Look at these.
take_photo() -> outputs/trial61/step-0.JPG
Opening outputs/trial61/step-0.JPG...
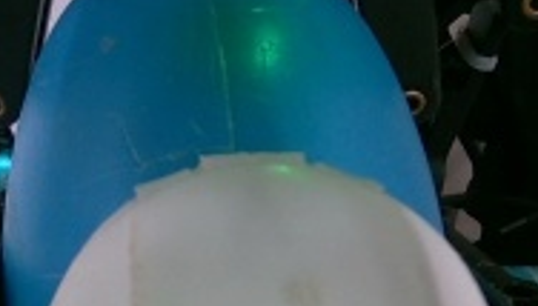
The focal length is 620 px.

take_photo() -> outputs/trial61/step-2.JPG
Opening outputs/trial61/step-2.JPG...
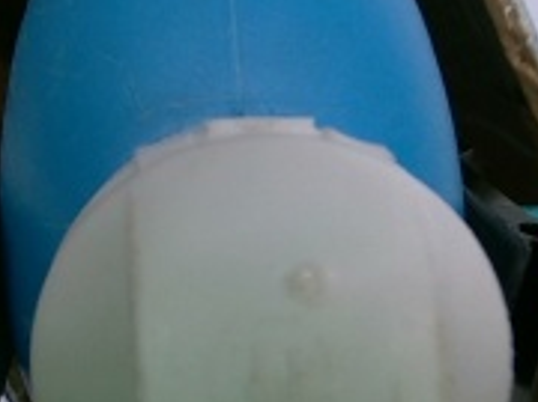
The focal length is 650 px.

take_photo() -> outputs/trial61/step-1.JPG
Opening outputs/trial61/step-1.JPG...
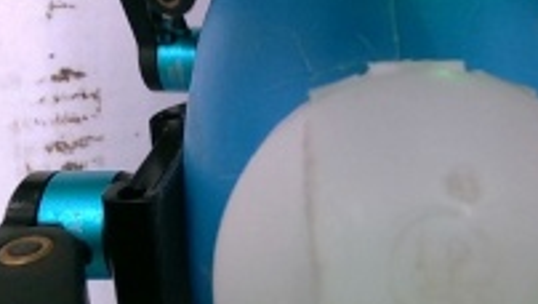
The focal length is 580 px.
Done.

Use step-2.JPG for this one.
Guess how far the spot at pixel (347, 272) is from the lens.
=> 5.7 centimeters.
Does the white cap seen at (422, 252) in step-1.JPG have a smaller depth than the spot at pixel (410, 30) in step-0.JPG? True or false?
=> True.
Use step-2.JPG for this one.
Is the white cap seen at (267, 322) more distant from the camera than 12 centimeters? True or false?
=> False.
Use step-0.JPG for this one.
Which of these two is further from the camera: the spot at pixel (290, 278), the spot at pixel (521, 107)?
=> The spot at pixel (521, 107).
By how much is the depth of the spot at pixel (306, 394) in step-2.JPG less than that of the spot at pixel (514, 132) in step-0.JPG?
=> 40.9 centimeters.
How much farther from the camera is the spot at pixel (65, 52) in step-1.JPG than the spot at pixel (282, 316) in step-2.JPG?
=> 23.6 centimeters.
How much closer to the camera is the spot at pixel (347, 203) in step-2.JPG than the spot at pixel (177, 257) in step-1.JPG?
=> 2.8 centimeters.
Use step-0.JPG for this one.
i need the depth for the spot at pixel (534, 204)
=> 46.7 centimeters.
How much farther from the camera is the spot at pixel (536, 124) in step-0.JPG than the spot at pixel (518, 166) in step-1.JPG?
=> 40.3 centimeters.
